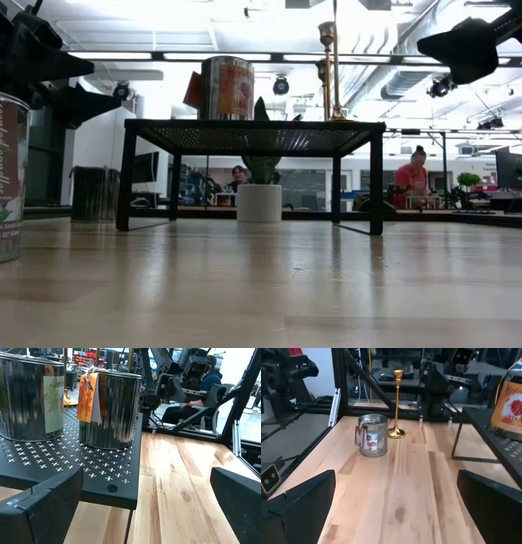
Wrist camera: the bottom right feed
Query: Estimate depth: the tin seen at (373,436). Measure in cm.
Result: The tin seen at (373,436) sits about 42.7 cm away.
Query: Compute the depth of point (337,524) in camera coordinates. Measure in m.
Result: 0.285 m, roughly.
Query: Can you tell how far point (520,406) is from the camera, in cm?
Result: About 25.2 cm.
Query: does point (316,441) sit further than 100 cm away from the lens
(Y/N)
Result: N.
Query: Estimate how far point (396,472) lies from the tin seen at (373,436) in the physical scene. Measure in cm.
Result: Close to 10.5 cm.
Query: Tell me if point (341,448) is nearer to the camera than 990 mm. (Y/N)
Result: Y.
